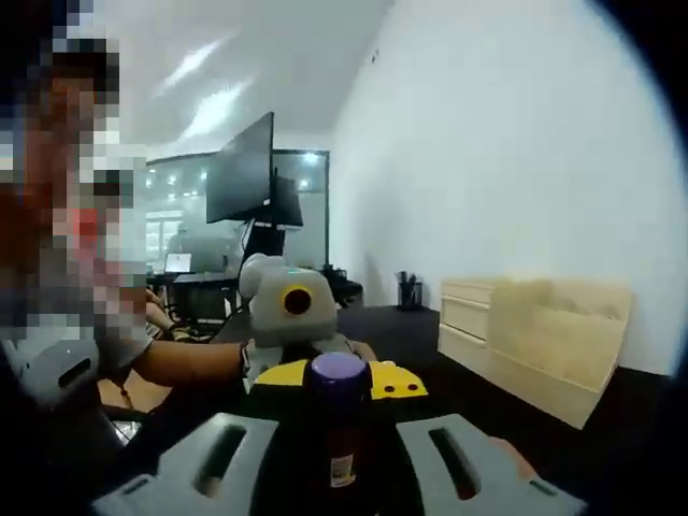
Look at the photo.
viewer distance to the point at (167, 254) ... 2.230 m
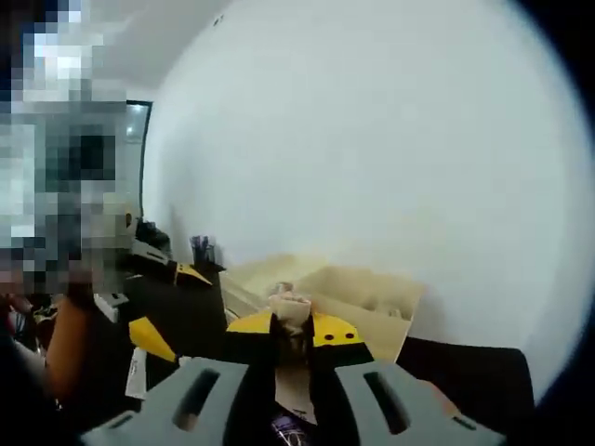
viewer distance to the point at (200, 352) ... 0.295 m
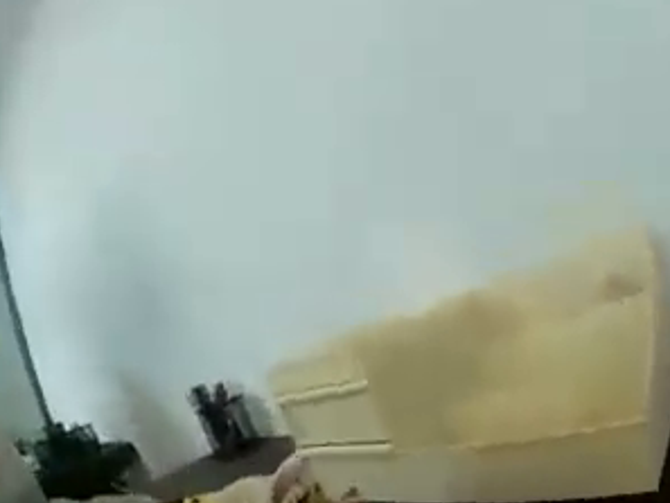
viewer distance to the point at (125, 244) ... 1.116 m
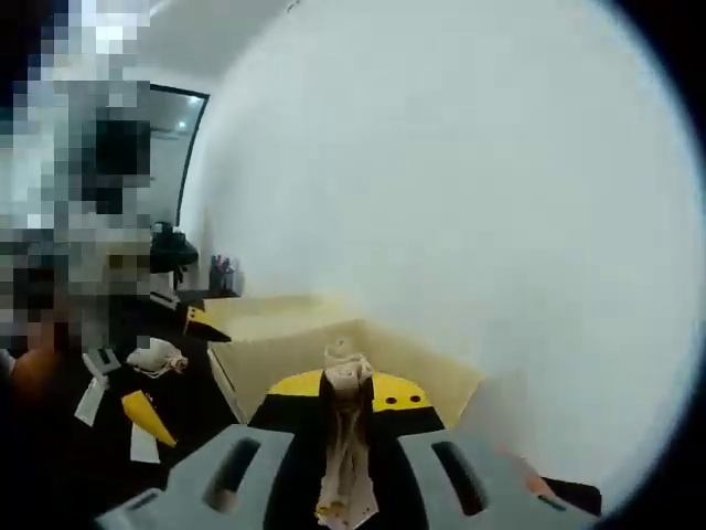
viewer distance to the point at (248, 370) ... 0.243 m
